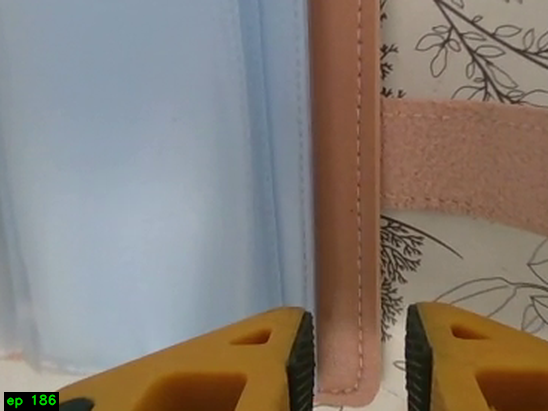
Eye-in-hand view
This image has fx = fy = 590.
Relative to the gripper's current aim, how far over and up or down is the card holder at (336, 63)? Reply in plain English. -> You point straight at the card holder at (336, 63) after moving 0.2 inches left and 1.3 inches up.
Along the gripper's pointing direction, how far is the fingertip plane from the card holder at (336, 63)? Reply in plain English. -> The approach depth from the fingertips to the card holder at (336, 63) is about 1.5 inches.
